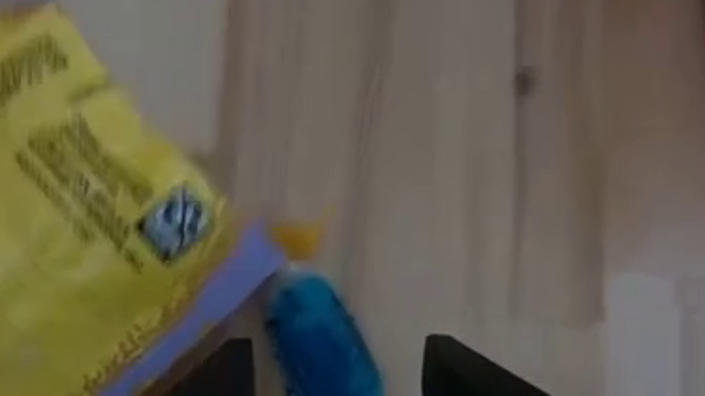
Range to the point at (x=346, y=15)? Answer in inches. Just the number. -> 5.7
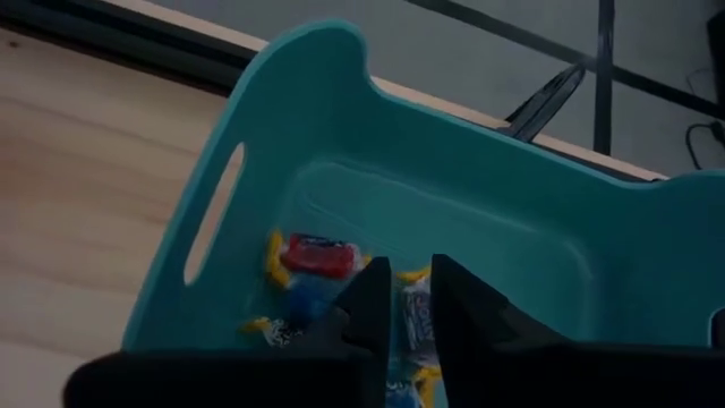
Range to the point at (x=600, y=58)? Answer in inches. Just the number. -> 55.2
